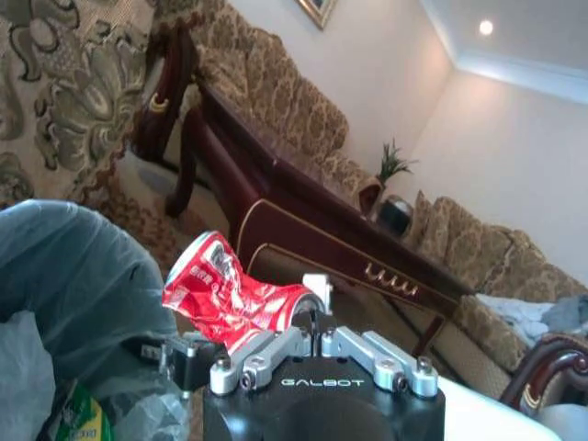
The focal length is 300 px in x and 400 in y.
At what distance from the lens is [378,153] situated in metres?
3.859

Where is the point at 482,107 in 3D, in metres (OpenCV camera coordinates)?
(2.308, -1.091, 3.722)

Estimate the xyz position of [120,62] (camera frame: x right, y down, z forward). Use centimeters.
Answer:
(-20.1, -13.6, 33.5)

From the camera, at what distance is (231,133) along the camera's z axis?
1044 millimetres

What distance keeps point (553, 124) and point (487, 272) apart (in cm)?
155.9

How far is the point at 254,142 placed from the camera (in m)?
0.873

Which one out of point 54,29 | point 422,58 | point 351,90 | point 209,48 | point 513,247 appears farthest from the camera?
point 422,58

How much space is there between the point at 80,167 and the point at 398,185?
4.119m

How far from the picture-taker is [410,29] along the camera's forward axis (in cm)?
347.6

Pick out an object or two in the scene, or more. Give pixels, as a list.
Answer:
- crushed red can [230, 299]

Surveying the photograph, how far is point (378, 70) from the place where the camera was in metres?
3.446

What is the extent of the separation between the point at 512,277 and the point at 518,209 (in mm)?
881

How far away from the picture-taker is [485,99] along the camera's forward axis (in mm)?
3727

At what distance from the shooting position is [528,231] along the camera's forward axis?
3088 millimetres

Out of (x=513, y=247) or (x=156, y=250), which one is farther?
(x=513, y=247)

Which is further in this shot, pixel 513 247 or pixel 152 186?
pixel 513 247

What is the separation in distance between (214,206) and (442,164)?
3.186 metres

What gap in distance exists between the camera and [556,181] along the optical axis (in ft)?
9.991
